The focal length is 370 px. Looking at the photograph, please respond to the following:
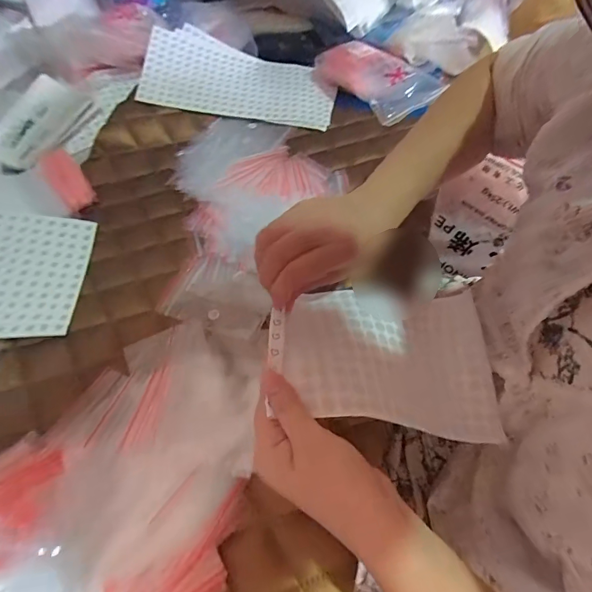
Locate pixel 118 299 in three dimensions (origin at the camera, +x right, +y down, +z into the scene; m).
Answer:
(-0.173, 0.004, 0.362)

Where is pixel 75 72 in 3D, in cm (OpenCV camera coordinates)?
(-29.3, -29.6, 49.3)

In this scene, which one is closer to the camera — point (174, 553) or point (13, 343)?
point (174, 553)

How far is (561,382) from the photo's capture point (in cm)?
23.0

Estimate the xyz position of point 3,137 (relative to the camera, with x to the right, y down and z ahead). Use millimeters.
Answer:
(-379, -206, 482)

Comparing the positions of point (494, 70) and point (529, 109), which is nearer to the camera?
point (529, 109)

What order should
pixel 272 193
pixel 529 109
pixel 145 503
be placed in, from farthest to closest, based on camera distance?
pixel 272 193 → pixel 529 109 → pixel 145 503

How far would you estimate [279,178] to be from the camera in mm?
421

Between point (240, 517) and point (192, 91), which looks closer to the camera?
point (240, 517)

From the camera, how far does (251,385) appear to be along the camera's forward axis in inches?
12.12

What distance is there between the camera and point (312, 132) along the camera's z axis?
0.489m

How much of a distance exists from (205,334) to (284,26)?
1.824 feet

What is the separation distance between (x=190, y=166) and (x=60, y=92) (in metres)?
0.236

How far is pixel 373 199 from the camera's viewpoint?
0.292 m

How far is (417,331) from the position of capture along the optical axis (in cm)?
32.9

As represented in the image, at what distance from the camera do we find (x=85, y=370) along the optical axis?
1.073 feet

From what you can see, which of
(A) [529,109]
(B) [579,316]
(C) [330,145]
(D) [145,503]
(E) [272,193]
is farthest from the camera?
(C) [330,145]

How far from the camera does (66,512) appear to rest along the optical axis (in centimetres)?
24.4

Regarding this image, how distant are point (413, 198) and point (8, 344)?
14.78 inches

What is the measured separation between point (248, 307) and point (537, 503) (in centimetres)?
25.6

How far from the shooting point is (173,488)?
26.1cm

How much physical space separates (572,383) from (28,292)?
445mm

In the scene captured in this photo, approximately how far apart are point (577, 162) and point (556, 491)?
0.197m
